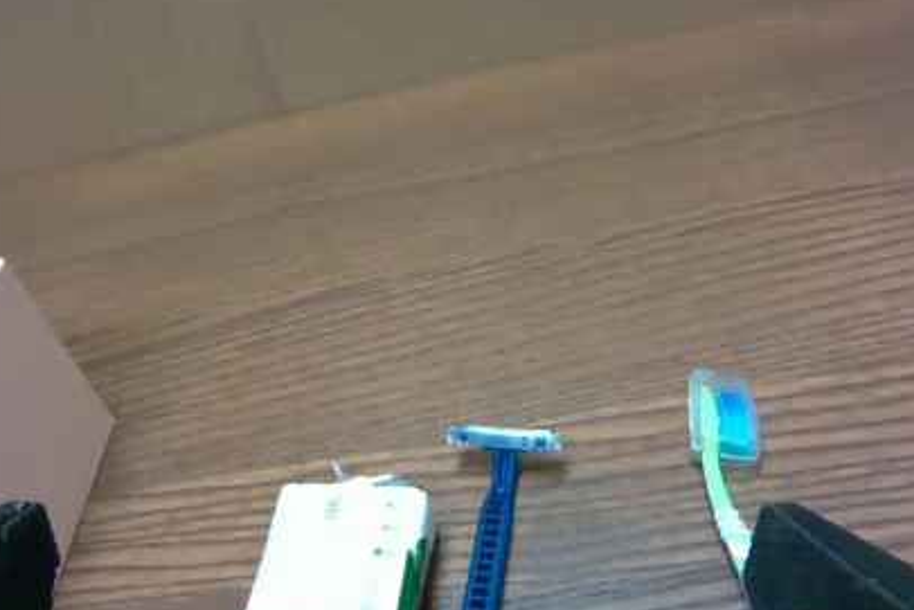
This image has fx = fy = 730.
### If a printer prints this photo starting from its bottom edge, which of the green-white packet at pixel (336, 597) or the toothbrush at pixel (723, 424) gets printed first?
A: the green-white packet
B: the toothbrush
A

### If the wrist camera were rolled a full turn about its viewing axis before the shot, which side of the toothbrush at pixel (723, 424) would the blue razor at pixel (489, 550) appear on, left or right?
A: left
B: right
A

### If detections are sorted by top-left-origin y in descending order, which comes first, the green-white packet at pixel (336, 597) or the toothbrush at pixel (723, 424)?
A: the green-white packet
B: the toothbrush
A

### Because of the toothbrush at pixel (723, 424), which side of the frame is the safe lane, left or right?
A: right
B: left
B

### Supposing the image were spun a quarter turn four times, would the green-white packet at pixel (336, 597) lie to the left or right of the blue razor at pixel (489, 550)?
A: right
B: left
B

